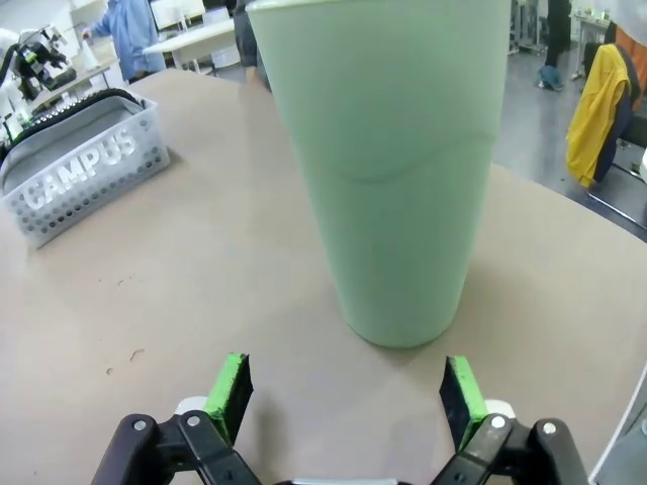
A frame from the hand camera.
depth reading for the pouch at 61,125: 313 mm
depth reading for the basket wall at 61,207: 318 mm
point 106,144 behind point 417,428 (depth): 174 mm
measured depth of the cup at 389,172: 106 mm
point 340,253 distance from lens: 146 mm
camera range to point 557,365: 155 mm
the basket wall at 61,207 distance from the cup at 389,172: 369 mm
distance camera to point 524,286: 195 mm
